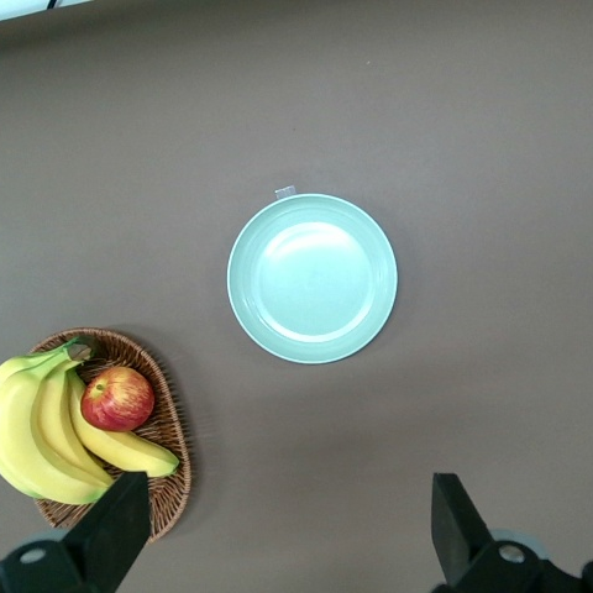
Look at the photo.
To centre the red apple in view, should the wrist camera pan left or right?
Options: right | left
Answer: left
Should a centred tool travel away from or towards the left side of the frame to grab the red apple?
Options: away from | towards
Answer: towards
